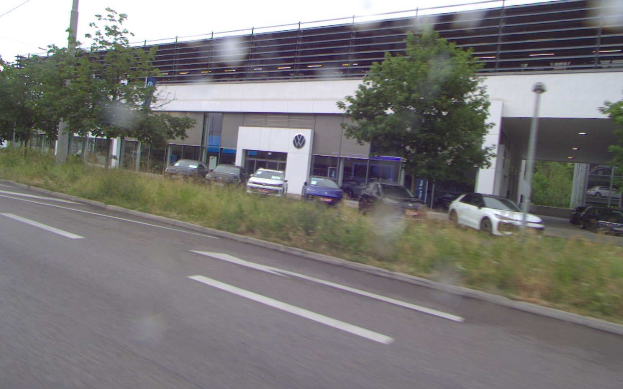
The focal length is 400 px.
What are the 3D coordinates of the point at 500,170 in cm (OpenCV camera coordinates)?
(1264, -158, 2705)

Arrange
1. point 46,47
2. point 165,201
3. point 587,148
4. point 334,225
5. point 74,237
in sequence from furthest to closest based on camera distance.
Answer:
point 587,148, point 46,47, point 165,201, point 334,225, point 74,237

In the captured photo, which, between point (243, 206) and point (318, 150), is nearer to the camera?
point (243, 206)

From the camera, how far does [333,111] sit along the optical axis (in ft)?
96.3

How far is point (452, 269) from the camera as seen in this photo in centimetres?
770

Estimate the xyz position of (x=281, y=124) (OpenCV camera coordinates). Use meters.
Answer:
(-2.41, -5.37, 32.24)

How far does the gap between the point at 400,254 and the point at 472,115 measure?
37.3 ft

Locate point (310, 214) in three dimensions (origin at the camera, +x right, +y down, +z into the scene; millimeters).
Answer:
(-19, 461, 9830)

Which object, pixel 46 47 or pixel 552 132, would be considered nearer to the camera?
pixel 46 47

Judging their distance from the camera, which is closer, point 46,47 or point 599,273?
point 599,273

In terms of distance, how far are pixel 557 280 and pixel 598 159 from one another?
133 ft

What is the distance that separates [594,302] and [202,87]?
35.3m

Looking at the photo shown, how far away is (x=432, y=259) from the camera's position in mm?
8153

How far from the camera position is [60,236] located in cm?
749

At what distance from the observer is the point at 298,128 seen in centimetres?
3127

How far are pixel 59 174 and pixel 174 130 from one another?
5.04m

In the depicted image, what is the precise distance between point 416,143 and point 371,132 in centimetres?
225

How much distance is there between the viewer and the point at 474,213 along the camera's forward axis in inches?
589

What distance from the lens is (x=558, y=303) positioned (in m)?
6.76

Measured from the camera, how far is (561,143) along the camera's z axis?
107 feet

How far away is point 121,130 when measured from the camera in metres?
15.2

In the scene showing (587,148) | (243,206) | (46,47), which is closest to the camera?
(243,206)

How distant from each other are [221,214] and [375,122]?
8923 millimetres
